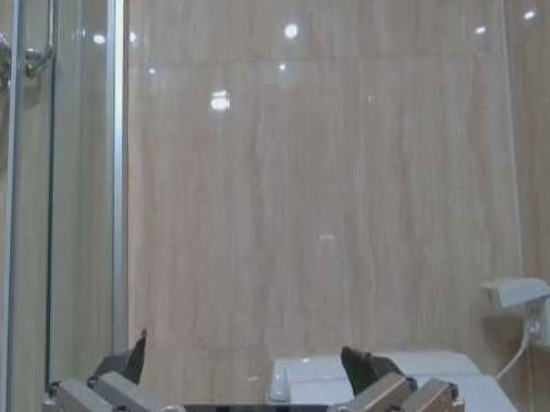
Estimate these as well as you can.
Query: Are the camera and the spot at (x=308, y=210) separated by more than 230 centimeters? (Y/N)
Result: N
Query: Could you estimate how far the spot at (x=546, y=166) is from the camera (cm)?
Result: Approximately 110 centimeters
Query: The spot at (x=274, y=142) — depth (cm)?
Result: Approximately 113 centimeters
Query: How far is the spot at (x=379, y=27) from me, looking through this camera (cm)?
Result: Approximately 121 centimeters
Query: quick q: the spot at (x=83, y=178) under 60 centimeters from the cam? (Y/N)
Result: N
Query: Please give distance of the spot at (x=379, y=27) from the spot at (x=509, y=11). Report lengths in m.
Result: Approximately 0.36 meters
